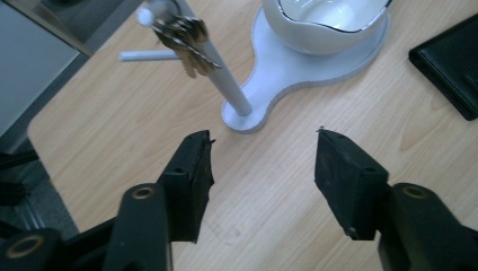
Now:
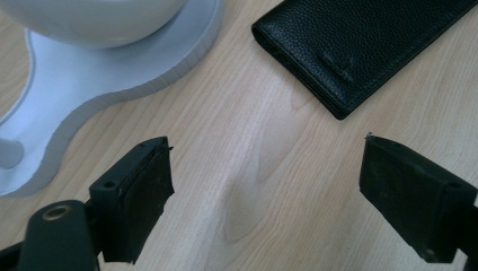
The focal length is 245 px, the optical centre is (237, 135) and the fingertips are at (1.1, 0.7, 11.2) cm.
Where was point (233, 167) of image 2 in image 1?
[384, 139]
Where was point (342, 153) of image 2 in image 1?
[466, 142]
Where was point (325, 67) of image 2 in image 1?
[466, 83]
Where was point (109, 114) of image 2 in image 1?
[300, 94]
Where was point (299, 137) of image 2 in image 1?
[434, 127]
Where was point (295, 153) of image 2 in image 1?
[430, 136]
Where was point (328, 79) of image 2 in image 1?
[467, 92]
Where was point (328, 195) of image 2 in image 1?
[452, 167]
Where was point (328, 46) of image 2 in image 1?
[471, 70]
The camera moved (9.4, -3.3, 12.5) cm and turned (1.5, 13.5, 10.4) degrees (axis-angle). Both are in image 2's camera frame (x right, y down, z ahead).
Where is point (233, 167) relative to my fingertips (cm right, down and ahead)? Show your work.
In image 1: (384, 139)
Lens distortion: small
With the camera's turn undone = (384, 139) rotated by (-1.5, -13.5, -10.4) degrees = (313, 126)
Shift in x = 313 − 233 = 80 px
Pixels from centre = 313 − 237 = 76 px
Depth = (focal length × move right − pixels from centre × move ahead) ÷ shift = (245 × 9.4 − 76 × 12.5) ÷ 80 = (2303 − 950) ÷ 80 = 1353 ÷ 80 = 16.9 cm
Right of the camera = (x − centre x) × depth ÷ focal length = (233 − 237) × 16.9 ÷ 245 = -0.3 cm
Down from the camera = (y − centre y) × depth ÷ focal length = (167 − 135) × 16.9 ÷ 245 = 2.2 cm
Offset = (right, down, depth) − fingertips = (-0.3, 2.2, 16.9) − (1.1, 0.7, 11.2) = (-1.4, 1.5, 5.7) cm
Is that point where the fingertips would close? no
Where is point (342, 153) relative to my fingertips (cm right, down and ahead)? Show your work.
In image 1: (466, 142)
Lens distortion: small
With the camera's turn undone = (466, 142) rotated by (-1.5, -13.5, -10.4) degrees = (375, 117)
Shift in y = 117 − 153 = -36 px
Pixels from centre = 117 − 135 = -18 px
Depth = (focal length × move down − pixels from centre × move ahead) ÷ shift = (245 × (-3.3) − (-18) × 12.5) ÷ (-36) = (-808.5 − (-225)) ÷ (-36) = -583.5 ÷ (-36) = 16.2 cm
Right of the camera = (x − centre x) × depth ÷ focal length = (342 − 237) × 16.2 ÷ 245 = 6.9 cm
Down from the camera = (y − centre y) × depth ÷ focal length = (153 − 135) × 16.2 ÷ 245 = 1.2 cm
Offset = (right, down, depth) − fingertips = (6.9, 1.2, 16.2) − (1.1, 0.7, 11.2) = (5.8, 0.5, 5.0) cm
Is that point where the fingertips would close? no
